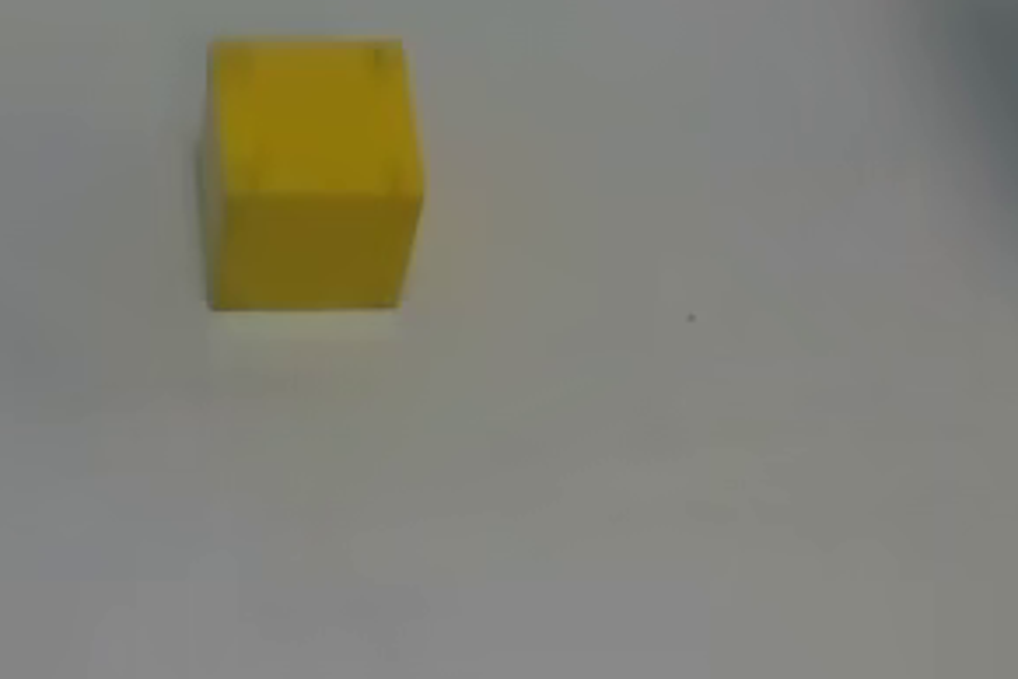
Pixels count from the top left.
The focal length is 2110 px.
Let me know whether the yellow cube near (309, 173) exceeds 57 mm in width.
No.
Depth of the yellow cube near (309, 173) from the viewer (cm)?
41.2 cm.
